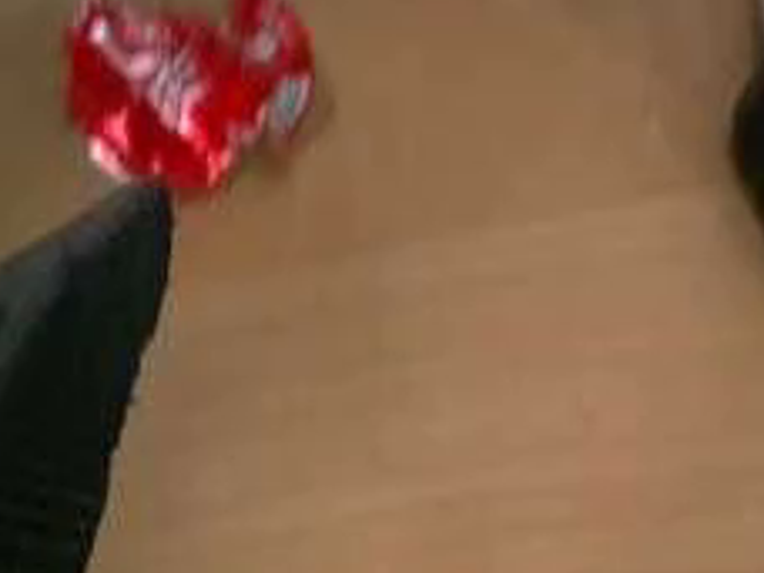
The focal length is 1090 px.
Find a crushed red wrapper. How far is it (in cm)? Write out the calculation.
Pixel: (175, 95)
Opposite edges: (68, 104), (314, 76)
Size in the image = √((314 - 68)² + (104 - 76)²) = 248 px
Actual size ≈ 9.7 cm
Distance = focal length × actual size / size in the image = 1090 × 9.7 / 248 = 42.6 cm
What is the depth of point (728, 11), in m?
0.52
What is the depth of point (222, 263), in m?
0.44
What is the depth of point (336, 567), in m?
0.38
